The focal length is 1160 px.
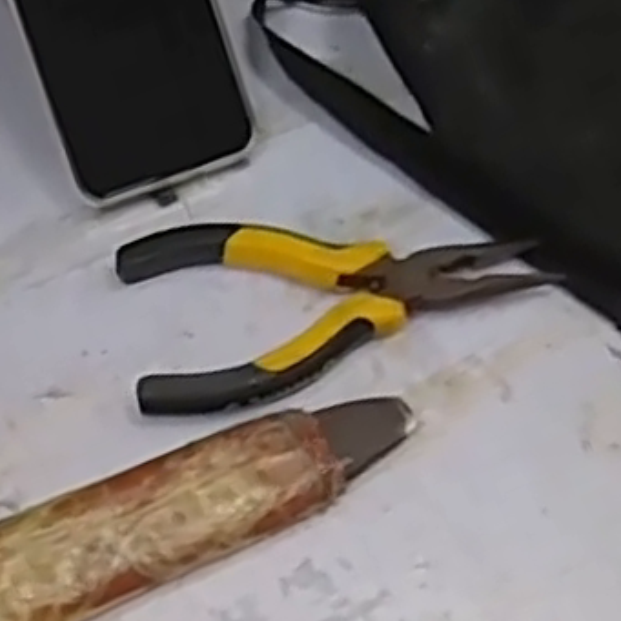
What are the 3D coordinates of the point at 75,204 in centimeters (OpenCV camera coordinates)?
(-9.0, -4.0, 43.8)

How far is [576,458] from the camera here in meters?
0.410

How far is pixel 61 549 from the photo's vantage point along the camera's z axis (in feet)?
1.159

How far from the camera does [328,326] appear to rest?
40.8cm

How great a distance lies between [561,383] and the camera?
0.423 metres

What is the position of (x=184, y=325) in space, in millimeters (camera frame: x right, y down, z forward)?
(-46, 5, 417)

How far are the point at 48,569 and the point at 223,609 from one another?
5.8cm

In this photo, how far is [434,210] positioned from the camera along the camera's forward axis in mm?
458

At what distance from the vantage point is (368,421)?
0.402m

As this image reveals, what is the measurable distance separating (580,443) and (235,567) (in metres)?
0.129

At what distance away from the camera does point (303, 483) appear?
37.7cm

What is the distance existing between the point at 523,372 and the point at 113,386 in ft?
0.481

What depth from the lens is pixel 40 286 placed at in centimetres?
42.0

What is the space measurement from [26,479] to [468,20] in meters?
0.225

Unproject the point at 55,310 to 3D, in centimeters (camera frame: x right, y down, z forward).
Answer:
(-9.3, 0.0, 41.5)

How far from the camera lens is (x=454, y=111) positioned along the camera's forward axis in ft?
1.457
